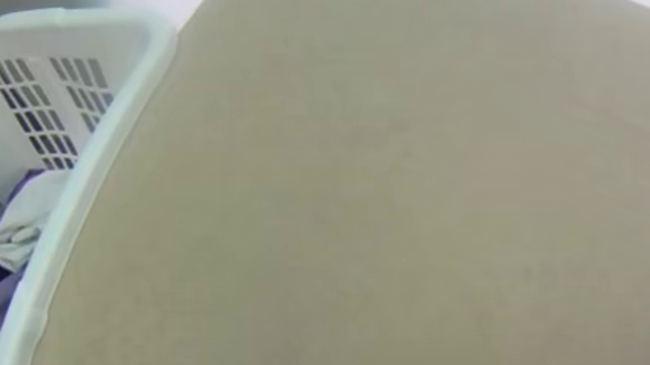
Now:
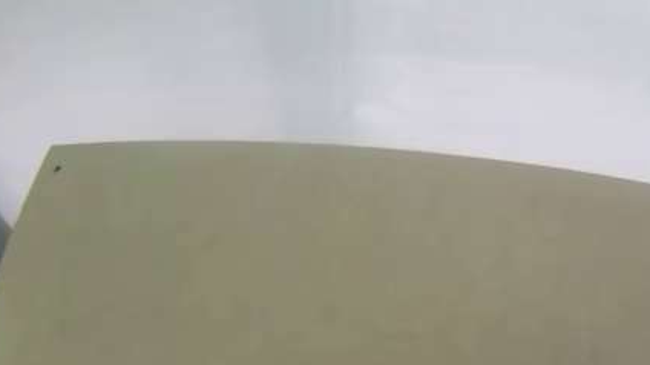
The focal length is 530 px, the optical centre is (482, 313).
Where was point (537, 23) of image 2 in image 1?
out of view
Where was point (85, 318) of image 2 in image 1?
[306, 55]
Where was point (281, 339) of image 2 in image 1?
[528, 105]
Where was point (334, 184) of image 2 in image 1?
[573, 7]
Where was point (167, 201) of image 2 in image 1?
out of view
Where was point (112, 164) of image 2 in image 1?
out of view
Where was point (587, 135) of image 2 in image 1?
out of view
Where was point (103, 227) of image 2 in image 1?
out of view
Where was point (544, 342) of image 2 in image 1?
out of view
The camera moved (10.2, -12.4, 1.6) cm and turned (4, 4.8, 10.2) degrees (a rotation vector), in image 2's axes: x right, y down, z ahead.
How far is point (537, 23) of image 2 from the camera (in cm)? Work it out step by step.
In image 1: out of view, so can't triangulate
Depth by eye ~ 38.7 cm
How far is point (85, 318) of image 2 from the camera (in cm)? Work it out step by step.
In image 1: (306, 55)
Lens distortion: too large to triangulate
Depth by eye ~ 28.2 cm
